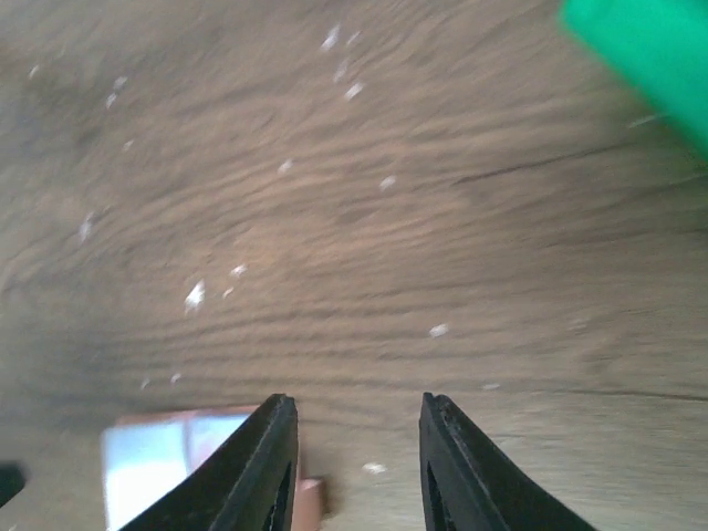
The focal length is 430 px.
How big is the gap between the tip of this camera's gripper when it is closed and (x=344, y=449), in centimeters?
14.8

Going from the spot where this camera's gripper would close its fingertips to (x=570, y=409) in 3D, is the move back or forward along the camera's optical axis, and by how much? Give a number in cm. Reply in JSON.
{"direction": "forward", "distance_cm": 8.5}

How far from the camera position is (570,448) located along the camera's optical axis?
178 millimetres

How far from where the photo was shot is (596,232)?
0.608 feet

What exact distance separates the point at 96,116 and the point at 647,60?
43.5 centimetres

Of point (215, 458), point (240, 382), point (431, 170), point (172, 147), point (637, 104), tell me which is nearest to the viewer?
point (215, 458)

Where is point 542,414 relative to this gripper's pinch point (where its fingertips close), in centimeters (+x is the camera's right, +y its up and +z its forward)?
(8.1, -3.0, 9.0)

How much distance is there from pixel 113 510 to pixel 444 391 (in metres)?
0.26

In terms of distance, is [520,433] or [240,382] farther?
[240,382]

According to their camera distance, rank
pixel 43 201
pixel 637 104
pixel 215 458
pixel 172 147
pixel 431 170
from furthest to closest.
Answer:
pixel 43 201 → pixel 172 147 → pixel 431 170 → pixel 637 104 → pixel 215 458

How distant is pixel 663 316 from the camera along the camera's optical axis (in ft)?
0.56

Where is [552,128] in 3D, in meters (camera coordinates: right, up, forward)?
(0.094, 0.064, 0.201)

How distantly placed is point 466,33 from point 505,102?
4.8 cm

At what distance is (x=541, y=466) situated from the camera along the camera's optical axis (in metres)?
0.18

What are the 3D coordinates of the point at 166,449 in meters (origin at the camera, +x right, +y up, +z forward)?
(-0.123, -0.122, 0.284)

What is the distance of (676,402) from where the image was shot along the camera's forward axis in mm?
163

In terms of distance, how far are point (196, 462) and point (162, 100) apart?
0.28 m

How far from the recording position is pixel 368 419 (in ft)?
0.74

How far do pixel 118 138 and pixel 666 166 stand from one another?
1.314 ft

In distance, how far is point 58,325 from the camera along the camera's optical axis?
15.16 inches

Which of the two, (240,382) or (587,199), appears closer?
(587,199)

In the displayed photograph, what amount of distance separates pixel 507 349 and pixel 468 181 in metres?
0.08

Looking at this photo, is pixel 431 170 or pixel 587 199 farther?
pixel 431 170

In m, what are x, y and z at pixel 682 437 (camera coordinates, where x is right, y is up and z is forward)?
(0.125, -0.065, 0.161)

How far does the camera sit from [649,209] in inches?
6.96

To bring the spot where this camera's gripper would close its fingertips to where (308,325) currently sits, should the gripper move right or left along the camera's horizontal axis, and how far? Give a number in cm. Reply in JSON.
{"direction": "left", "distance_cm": 2.7}

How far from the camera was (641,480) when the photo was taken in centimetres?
16.5
